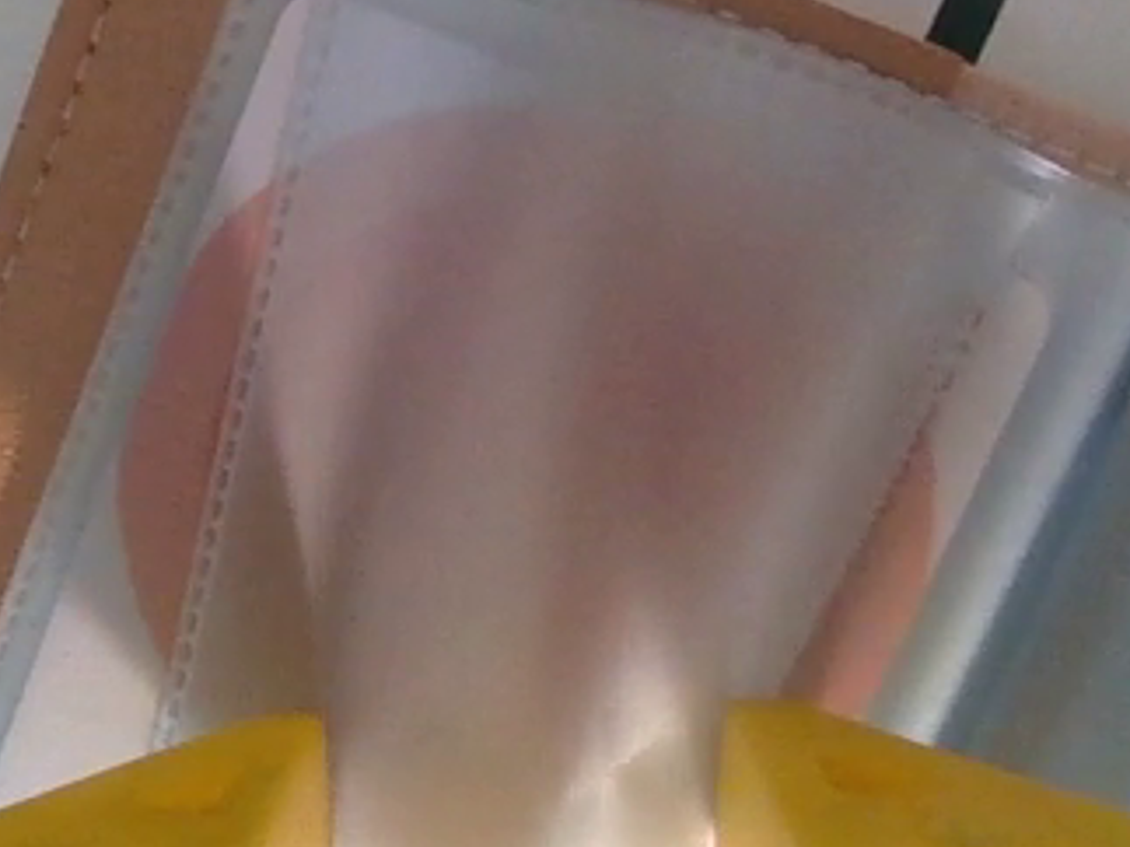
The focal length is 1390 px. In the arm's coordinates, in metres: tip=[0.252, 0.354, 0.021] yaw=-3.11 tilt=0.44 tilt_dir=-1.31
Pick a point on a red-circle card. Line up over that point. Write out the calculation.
Red-circle card: at (386, 295)
Spot straight below the gripper: (527, 749)
Error right in the image ≈ -0.010 m
Error up in the image ≈ 0.033 m
Image right, in the arm's axes = (cos(yaw), sin(yaw)) = (cos(-3.11), sin(-3.11)) = (-1.000, -0.032)
Image up, in the arm's axes = (-sin(yaw), cos(yaw)) = (0.032, -1.000)
Move = error right × image right + error up × image up = -0.010 × (-1.000, -0.032) + 0.033 × (0.032, -1.000) = (0.011, -0.033) m
New position = tip + move = (0.252, 0.354) + (0.011, -0.033) = (0.263, 0.321) m
Length of the move = √(0.011² + (-0.033)²) = 0.035 m
Already lined up (within 0.02 m)? 0.035 ≥ 0.02, so no
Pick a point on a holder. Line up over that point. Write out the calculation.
Holder: at (36, 260)
Spot straight below the gripper: (527, 749)
Error right in the image ≈ -0.037 m
Error up in the image ≈ 0.036 m
Image right, in the arm's axes = (cos(yaw), sin(yaw)) = (cos(-3.11), sin(-3.11)) = (-1.000, -0.032)
Image up, in the arm's axes = (-sin(yaw), cos(yaw)) = (0.032, -1.000)
Move = error right × image right + error up × image up = -0.037 × (-1.000, -0.032) + 0.036 × (0.032, -1.000) = (0.038, -0.035) m
New position = tip + move = (0.252, 0.354) + (0.038, -0.035) = (0.290, 0.319) m
Length of the move = √(0.038² + (-0.035)²) = 0.052 m
Already lined up (within 0.02 m)? 0.052 ≥ 0.02, so no
